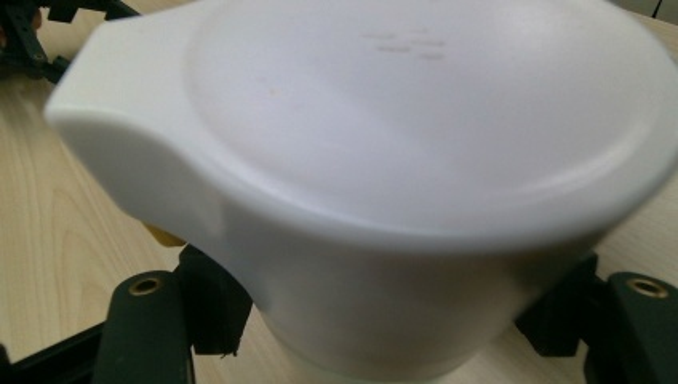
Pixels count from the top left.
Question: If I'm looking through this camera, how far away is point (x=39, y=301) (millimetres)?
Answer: 177

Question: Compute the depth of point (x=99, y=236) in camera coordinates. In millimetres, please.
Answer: 201

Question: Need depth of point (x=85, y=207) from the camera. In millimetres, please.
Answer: 215

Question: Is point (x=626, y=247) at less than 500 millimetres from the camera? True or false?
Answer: True.

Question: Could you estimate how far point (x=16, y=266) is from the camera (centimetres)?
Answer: 19.0

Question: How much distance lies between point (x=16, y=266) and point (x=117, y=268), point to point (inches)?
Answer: 2.2

